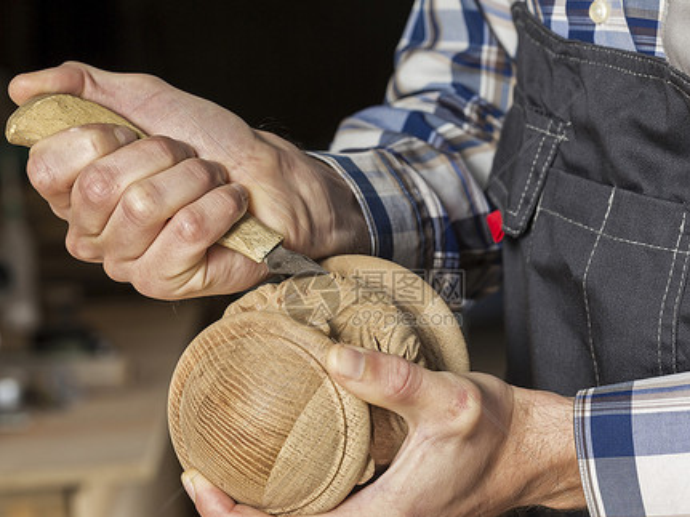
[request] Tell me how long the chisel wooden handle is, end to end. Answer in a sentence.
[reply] It's about 12.9 centimeters long.
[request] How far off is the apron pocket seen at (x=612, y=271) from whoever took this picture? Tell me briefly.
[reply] About 79.5 centimeters.
